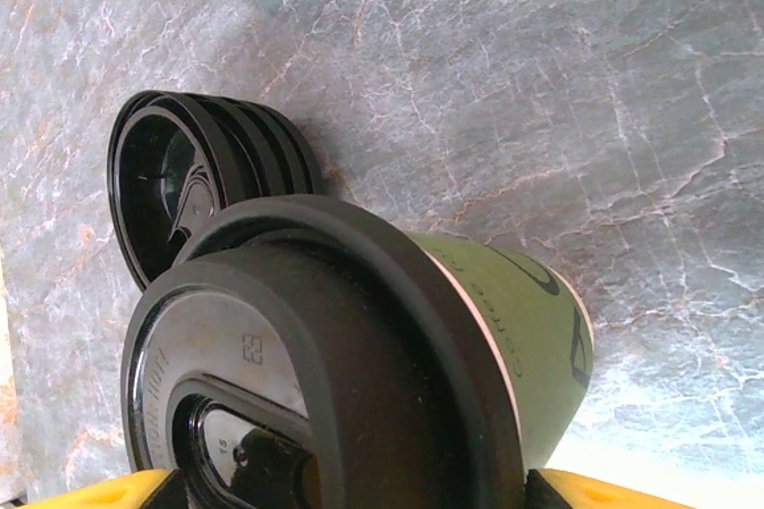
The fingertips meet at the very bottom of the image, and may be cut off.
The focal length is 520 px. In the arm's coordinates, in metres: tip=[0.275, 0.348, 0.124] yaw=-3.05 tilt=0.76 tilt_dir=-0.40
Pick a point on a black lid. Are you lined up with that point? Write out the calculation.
Black lid: pixel (319, 422)
Where the gripper would land, going straight down: (353, 492)
Offset right in the image ≈ 0.010 m (measured parallel to the ground, though from here the point appears left of the landing spot)
Offset up in the image ≈ 0.021 m
Image right, in the arm's axes = (cos(yaw), sin(yaw)) = (cos(-3.05), sin(-3.05)) = (-0.996, -0.091)
Image up, in the arm's axes = (-sin(yaw), cos(yaw)) = (0.091, -0.996)
Move = offset right · image right + offset up · image up = 0.010 · (-0.996, -0.091) + 0.021 · (0.091, -0.996) = (-0.008, -0.022) m
Goal = tip + move = (0.275, 0.348) + (-0.008, -0.022) = (0.267, 0.326) m
Distance to move = √((-0.008)² + (-0.022)²) = 0.023 m
Lined up (within 0.02 m)? 0.023 ≥ 0.02, so no
